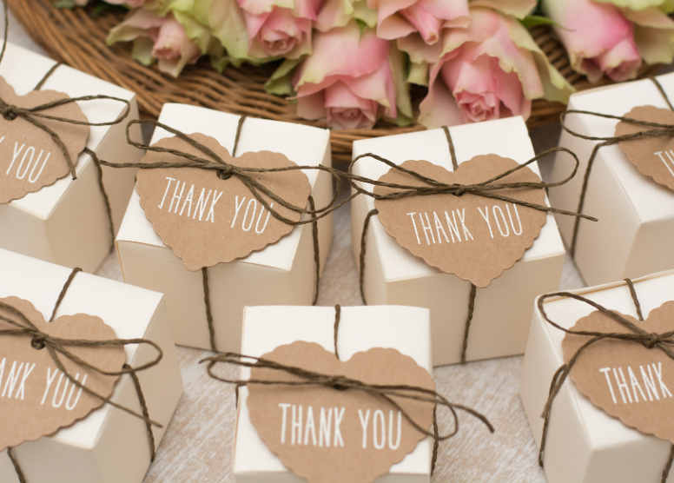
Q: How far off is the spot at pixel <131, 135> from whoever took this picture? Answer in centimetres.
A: 37.5 cm
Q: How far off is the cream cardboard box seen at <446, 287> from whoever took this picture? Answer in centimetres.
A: 33.6 cm
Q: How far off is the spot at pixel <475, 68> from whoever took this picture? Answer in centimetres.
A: 36.4 cm
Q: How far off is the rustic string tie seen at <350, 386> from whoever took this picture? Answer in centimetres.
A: 30.5 cm
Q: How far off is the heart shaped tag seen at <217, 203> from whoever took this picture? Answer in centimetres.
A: 34.1 cm
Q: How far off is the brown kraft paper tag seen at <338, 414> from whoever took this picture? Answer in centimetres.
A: 30.5 cm
